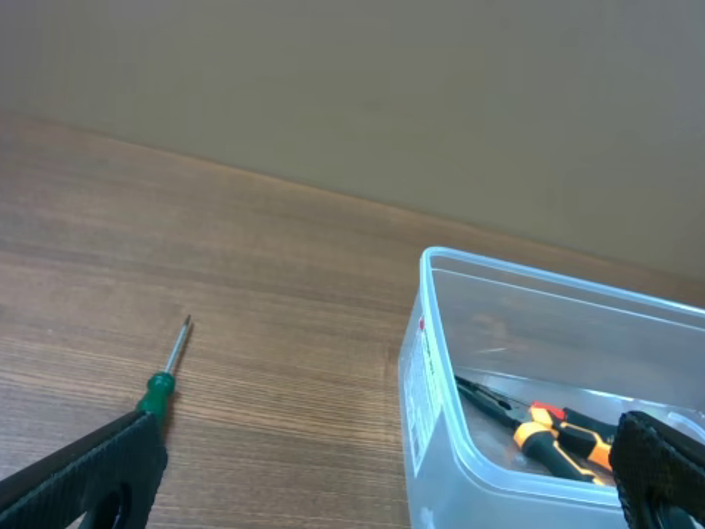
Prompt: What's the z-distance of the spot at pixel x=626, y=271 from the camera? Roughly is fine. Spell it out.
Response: Sixty-four centimetres

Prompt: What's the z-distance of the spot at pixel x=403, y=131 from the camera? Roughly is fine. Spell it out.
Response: Fifty-eight centimetres

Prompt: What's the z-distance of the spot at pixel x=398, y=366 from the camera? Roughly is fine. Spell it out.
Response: Thirty-six centimetres

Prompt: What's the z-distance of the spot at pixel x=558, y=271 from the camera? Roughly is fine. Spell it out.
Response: Fifty-nine centimetres

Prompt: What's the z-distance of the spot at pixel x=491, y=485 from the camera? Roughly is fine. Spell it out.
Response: Nineteen centimetres

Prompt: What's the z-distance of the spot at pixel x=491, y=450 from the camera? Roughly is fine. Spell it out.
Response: Thirty-one centimetres

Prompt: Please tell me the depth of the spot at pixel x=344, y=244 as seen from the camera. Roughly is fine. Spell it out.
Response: Fifty-one centimetres

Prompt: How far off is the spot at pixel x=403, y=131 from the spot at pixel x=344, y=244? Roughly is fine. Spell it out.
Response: Seventeen centimetres

